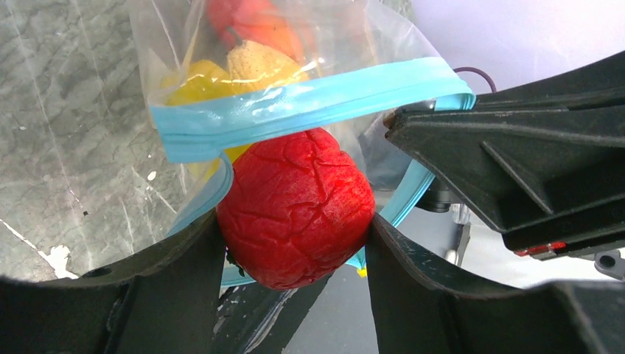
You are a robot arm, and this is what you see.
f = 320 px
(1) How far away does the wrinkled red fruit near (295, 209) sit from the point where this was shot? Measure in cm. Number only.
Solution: 11.3
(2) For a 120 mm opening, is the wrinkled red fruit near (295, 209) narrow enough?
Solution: yep
